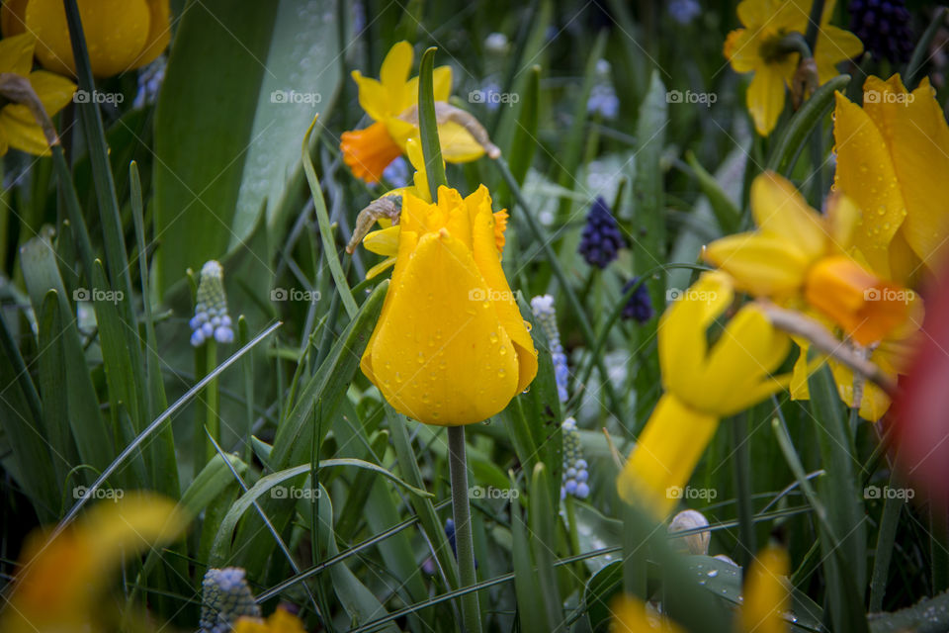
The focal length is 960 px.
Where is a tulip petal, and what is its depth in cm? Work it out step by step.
Pixel: (500, 284)
Opposite edges: (473, 193), (530, 383)
Apparent span = sqrt((530 - 473)^2 + (383 - 193)^2) = 198 px
Real span ≈ 4.3 cm
Distance = focal length * real span / apparent span = 960 * 4.3 / 198 = 20.8 cm
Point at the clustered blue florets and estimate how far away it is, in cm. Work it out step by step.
Pixel: (553, 339)
Opposite edges: (541, 295), (565, 401)
Apparent span = sqrt((565 - 541)^2 + (401 - 295)^2) = 109 px
Real span ≈ 3.6 cm
Distance = focal length * real span / apparent span = 960 * 3.6 / 109 = 31.7 cm
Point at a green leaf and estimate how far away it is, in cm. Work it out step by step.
Pixel: (430, 124)
Opposite edges: (424, 52), (436, 201)
Apparent span = sqrt((436 - 424)^2 + (201 - 52)^2) = 149 px
Real span ≈ 3.8 cm
Distance = focal length * real span / apparent span = 960 * 3.8 / 149 = 24.5 cm
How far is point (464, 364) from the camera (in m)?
0.203
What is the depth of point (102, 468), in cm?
31.0
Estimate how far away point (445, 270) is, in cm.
19.7
